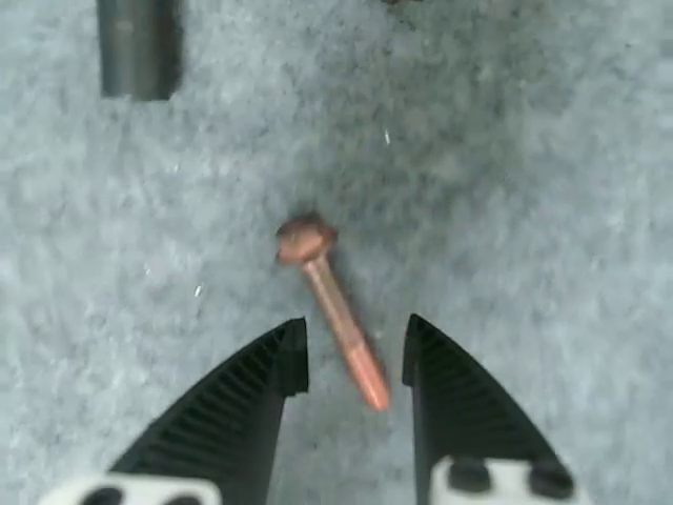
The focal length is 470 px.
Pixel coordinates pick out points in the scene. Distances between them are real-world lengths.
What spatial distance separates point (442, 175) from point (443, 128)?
0.048ft

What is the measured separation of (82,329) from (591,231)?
0.177m

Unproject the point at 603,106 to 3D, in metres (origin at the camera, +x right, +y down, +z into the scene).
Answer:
(0.086, -0.047, 0.153)

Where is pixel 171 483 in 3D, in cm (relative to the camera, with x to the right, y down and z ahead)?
(-2.6, 3.6, 7.5)

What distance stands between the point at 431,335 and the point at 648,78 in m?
0.112

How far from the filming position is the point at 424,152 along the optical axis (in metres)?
0.153

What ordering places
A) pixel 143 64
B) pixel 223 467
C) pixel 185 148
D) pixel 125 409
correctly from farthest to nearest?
pixel 125 409 > pixel 185 148 > pixel 143 64 > pixel 223 467

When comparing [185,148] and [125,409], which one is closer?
[185,148]

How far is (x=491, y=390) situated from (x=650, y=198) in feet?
0.357

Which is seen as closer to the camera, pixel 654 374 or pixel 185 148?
pixel 185 148

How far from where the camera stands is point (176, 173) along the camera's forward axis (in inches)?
5.90

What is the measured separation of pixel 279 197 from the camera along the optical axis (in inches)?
6.06

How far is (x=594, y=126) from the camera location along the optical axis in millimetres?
154

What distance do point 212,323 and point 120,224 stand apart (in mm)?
44

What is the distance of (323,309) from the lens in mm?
157

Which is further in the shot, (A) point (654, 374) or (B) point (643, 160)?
(A) point (654, 374)

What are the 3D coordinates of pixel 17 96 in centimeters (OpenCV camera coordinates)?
(-9.5, -4.7, 14.1)

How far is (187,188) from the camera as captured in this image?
15.1cm

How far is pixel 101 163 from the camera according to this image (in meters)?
0.148

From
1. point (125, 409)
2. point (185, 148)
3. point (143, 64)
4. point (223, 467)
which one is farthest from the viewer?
point (125, 409)

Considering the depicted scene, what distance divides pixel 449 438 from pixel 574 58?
0.411 ft

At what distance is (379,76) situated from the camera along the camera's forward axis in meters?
0.146

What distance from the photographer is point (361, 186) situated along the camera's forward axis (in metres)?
0.155
